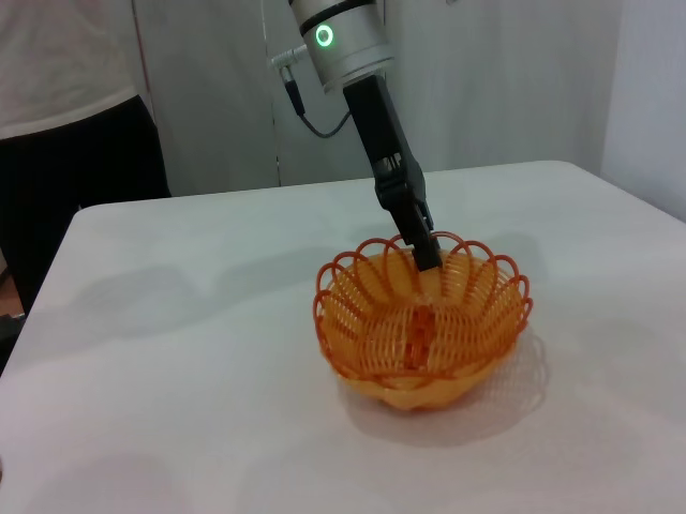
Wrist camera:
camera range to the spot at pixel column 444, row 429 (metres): 0.382
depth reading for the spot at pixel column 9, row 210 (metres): 1.128
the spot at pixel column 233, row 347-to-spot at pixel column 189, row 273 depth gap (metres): 0.104
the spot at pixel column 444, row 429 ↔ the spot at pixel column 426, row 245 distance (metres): 0.127
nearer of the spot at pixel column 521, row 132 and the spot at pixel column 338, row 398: spot at pixel column 338, row 398
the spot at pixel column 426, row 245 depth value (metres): 0.445
